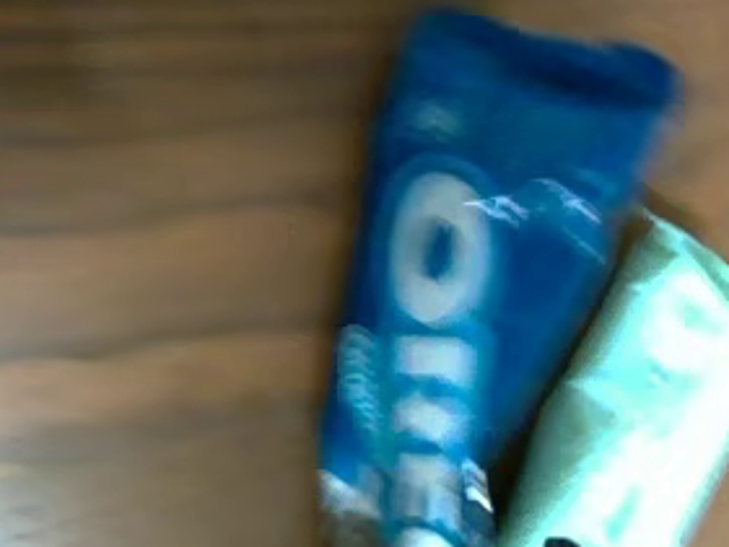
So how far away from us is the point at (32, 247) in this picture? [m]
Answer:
Around 0.159 m.
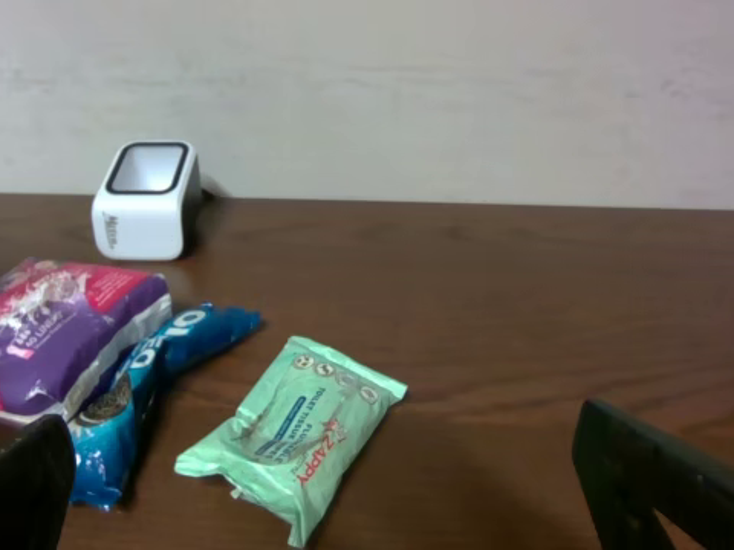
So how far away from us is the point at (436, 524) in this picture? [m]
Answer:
Around 0.260 m.
